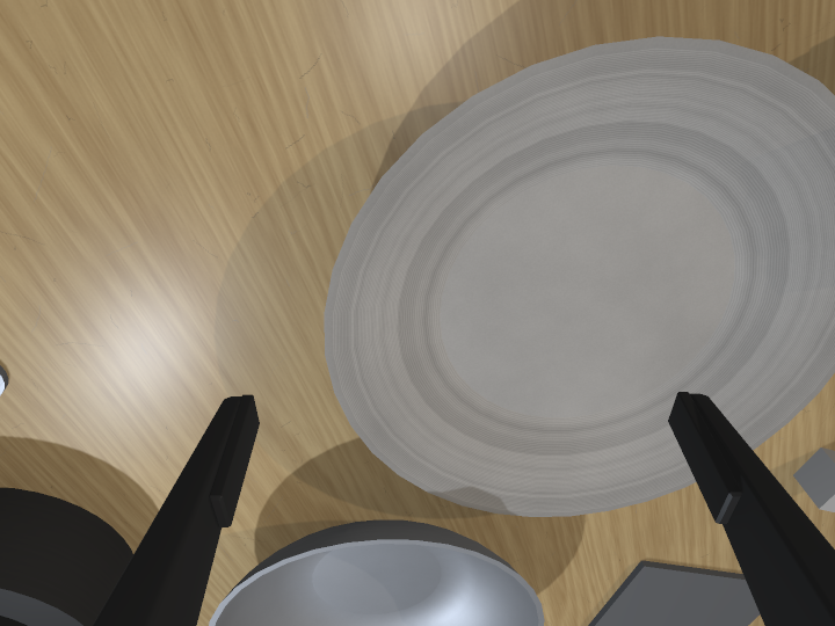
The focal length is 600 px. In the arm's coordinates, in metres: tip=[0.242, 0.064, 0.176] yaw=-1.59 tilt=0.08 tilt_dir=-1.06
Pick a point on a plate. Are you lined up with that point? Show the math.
Plate: pixel (590, 276)
Going straight down, the gripper lands at: (422, 210)
Gap right in the picture: about 0.069 m
Gap up in the picture: about -0.037 m
Picture right, in the arm's axes = (cos(yaw), sin(yaw)) = (cos(-1.59), sin(-1.59)) = (-0.019, -1.000)
Picture up, in the arm's axes = (-sin(yaw), cos(yaw)) = (1.000, -0.019)
Move = gap right * picture right + gap up * picture up = 0.069 * (-0.019, -1.000) + (-0.037) * (1.000, -0.019) = (-0.038, -0.068) m
Target = tip + move = (0.242, 0.064) + (-0.038, -0.068) = (0.204, -0.004) m
Length of the move = sqrt((-0.038)^2 + (-0.068)^2) = 0.078 m
Lined up (within 0.02 m)? 0.078 >= 0.02, so no
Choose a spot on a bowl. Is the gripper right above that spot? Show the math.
Bowl: pixel (382, 582)
Going straight down, the gripper lands at: (422, 210)
Gap right in the picture: about -0.022 m
Gap up in the picture: about -0.232 m
Picture right, in the arm's axes = (cos(yaw), sin(yaw)) = (cos(-1.59), sin(-1.59)) = (-0.019, -1.000)
Picture up, in the arm's axes = (-sin(yaw), cos(yaw)) = (1.000, -0.019)
Move = gap right * picture right + gap up * picture up = -0.022 * (-0.019, -1.000) + (-0.232) * (1.000, -0.019) = (-0.232, 0.026) m
Target = tip + move = (0.242, 0.064) + (-0.232, 0.026) = (0.010, 0.090) m
Length of the move = sqrt((-0.232)^2 + 0.026^2) = 0.233 m
Lined up (within 0.02 m)? 0.233 >= 0.02, so no
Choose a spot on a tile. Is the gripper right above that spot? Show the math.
Tile: pixel (679, 598)
Going straight down, the gripper lands at: (422, 210)
Gap right in the picture: about 0.162 m
Gap up in the picture: about -0.274 m
Picture right, in the arm's axes = (cos(yaw), sin(yaw)) = (cos(-1.59), sin(-1.59)) = (-0.019, -1.000)
Picture up, in the arm's axes = (-sin(yaw), cos(yaw)) = (1.000, -0.019)
Move = gap right * picture right + gap up * picture up = 0.162 * (-0.019, -1.000) + (-0.274) * (1.000, -0.019) = (-0.277, -0.157) m
Target = tip + move = (0.242, 0.064) + (-0.277, -0.157) = (-0.035, -0.093) m
Length of the move = sqrt((-0.277)^2 + (-0.157)^2) = 0.318 m
Lined up (within 0.02 m)? 0.318 >= 0.02, so no
